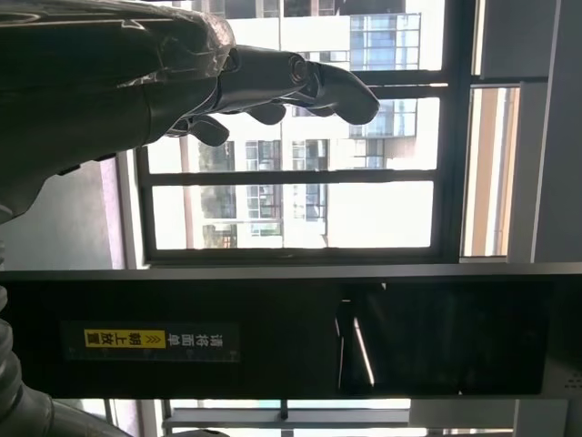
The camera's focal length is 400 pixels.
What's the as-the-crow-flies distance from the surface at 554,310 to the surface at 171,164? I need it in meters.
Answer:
They're about 2.831 meters apart.
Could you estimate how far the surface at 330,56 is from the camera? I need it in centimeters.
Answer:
The camera is 276.1 centimeters from the surface at 330,56.
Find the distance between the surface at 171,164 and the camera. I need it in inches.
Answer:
I'd say 116.0 inches.
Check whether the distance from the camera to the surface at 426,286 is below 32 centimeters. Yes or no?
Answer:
no
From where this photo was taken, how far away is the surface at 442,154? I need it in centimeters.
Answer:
It's roughly 279.0 centimeters from the lens.
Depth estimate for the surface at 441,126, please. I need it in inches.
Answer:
Roughly 108.7 inches from the viewpoint.
